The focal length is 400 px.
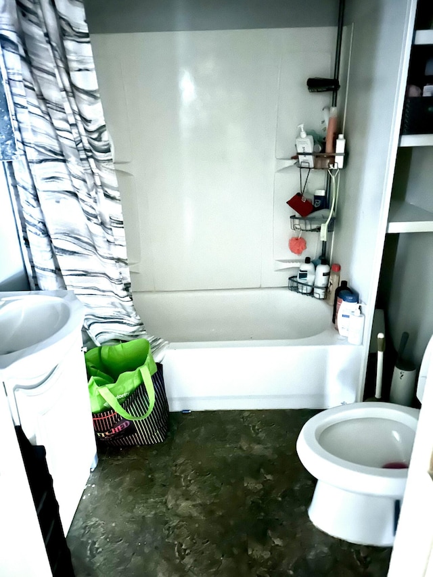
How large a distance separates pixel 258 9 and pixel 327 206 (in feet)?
3.65

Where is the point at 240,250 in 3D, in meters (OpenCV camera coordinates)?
(0.15, -0.24, 2.57)

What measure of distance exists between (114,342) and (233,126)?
1393 mm

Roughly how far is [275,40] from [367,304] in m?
1.49

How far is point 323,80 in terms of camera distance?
6.99 ft

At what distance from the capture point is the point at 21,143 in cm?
159

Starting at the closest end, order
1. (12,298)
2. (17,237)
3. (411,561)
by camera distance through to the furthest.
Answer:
(411,561) → (12,298) → (17,237)

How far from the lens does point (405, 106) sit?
151cm

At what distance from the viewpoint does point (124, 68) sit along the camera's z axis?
7.21 feet

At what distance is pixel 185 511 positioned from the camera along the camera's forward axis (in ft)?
5.06

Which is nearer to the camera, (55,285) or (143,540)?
(143,540)

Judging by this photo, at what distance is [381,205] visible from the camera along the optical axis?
165cm

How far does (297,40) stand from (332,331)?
1.56 metres

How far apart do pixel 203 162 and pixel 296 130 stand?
1.86ft

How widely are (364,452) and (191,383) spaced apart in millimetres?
868

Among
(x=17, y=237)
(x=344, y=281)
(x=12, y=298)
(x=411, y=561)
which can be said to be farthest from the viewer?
(x=344, y=281)

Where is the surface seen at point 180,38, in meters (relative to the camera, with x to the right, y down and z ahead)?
(-0.19, -1.34, 2.15)

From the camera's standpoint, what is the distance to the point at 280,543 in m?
1.41

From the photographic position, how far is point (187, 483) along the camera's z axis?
1.66 m

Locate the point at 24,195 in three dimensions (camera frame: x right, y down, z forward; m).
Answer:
(-0.80, -0.39, 1.67)

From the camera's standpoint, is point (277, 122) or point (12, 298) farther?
point (277, 122)

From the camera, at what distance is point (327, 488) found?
1.44 metres

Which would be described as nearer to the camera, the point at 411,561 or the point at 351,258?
the point at 411,561
